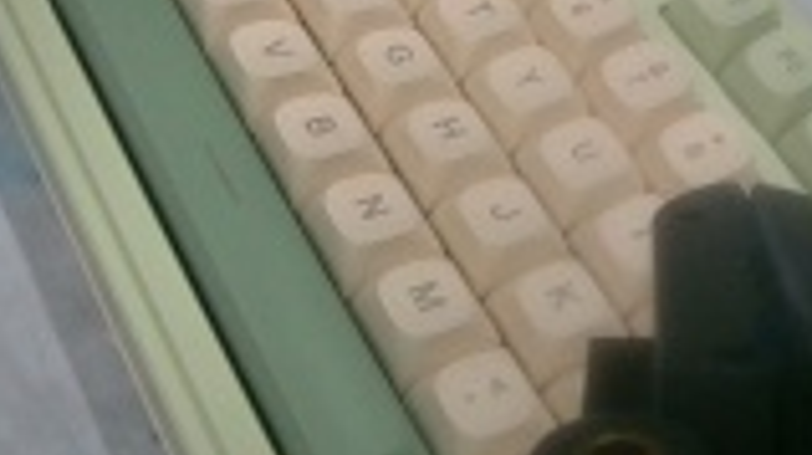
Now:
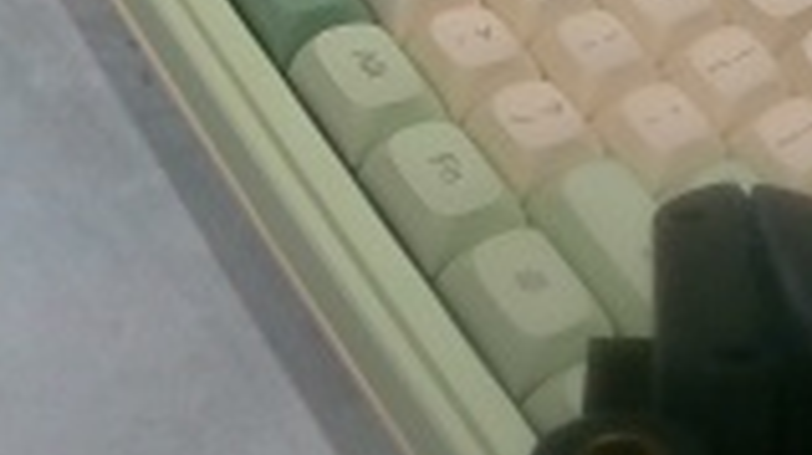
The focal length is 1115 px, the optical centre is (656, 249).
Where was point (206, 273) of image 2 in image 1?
out of view
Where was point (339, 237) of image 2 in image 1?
out of view
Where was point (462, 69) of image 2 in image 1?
out of view
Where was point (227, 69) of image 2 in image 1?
out of view
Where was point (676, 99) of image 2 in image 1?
out of view
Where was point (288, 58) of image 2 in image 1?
out of view
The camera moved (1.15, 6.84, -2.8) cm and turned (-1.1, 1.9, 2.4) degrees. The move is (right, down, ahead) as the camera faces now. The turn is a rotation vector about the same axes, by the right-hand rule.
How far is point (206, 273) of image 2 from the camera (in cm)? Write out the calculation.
Same point in image 1: out of view, so can't triangulate
Depth by eye ≈ 18.0 cm
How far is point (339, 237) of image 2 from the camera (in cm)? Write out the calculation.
Same point in image 1: out of view, so can't triangulate
Depth by eye ≈ 16.7 cm
